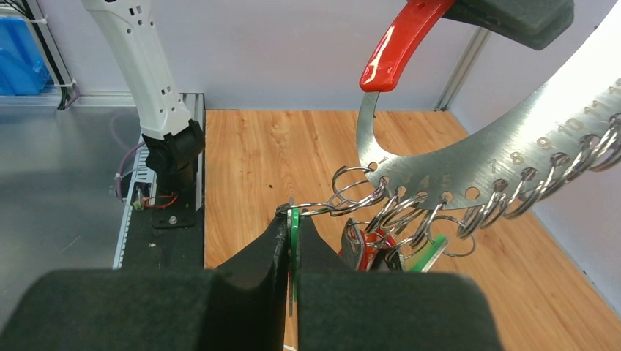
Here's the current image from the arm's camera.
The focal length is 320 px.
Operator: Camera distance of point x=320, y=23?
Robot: about 74.2 cm
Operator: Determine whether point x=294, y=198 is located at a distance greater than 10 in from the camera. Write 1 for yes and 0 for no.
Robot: 1
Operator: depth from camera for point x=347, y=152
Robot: about 75.0 cm
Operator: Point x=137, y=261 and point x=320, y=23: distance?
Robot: about 62.8 cm
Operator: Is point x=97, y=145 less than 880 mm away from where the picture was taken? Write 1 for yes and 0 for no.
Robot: 1
